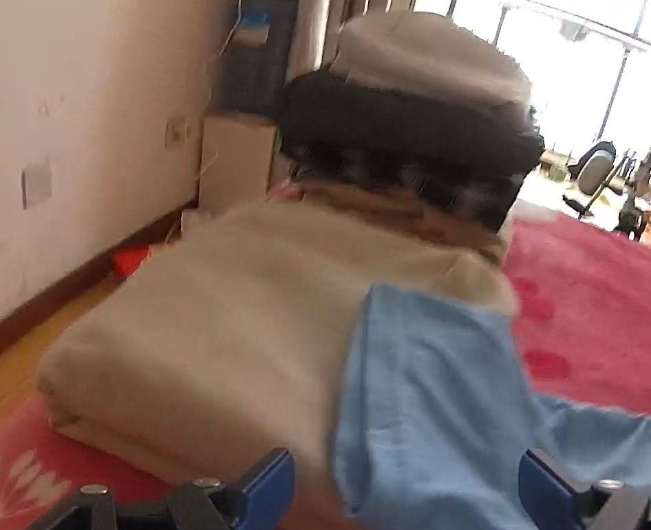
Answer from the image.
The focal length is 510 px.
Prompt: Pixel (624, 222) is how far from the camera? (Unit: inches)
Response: 76.4 inches

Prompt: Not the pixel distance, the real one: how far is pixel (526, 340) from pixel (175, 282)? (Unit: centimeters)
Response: 28.5 centimeters

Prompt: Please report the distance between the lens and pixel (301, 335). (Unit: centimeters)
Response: 27.5 centimeters

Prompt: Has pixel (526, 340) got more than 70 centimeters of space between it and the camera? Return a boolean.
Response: False

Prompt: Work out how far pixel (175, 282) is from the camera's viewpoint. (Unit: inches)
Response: 11.9 inches

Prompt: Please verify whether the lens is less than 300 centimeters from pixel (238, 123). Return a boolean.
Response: True

